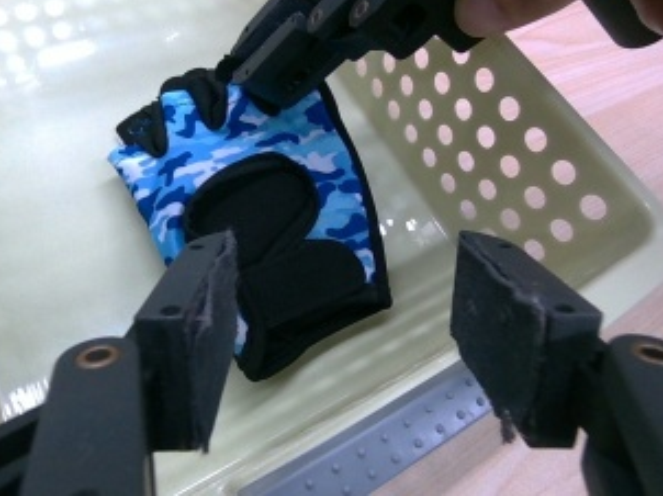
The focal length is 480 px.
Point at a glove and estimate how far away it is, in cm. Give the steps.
Position in the image: (227, 167)
Opposite edges: (162, 258), (356, 155)
Size in pixels = √((356 - 162)² + (258 - 155)²) = 220 px
Actual size ≈ 8.9 cm
Depth = focal length · actual size / size in pixels = 480 · 8.9 / 220 = 19.4 cm
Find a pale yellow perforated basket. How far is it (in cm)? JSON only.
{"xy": [3, 62], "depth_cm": 22.4}
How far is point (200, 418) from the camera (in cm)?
7.5
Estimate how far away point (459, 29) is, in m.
0.145
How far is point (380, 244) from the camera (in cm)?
18.7
